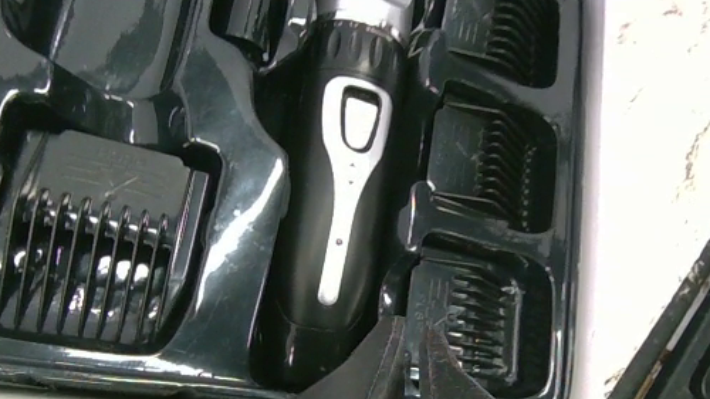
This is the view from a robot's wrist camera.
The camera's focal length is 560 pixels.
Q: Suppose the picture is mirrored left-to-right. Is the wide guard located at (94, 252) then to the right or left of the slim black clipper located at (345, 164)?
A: right
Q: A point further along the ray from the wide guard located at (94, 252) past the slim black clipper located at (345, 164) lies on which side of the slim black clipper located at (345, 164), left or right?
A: right
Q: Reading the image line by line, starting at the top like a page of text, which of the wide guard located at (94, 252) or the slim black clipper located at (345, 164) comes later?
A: the wide guard
